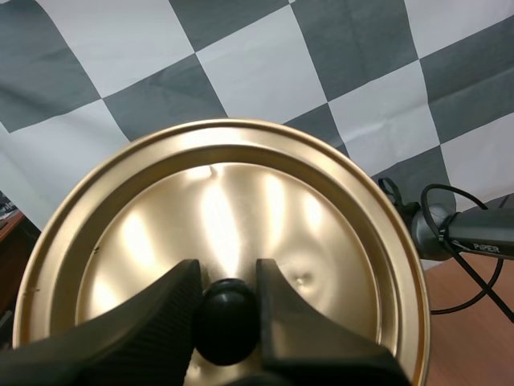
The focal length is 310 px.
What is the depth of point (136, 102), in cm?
48.6
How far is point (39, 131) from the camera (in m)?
0.482
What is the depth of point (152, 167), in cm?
14.4
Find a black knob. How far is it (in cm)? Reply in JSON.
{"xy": [226, 319], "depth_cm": 10.8}
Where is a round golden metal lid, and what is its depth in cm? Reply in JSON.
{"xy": [227, 193], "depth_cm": 15.0}
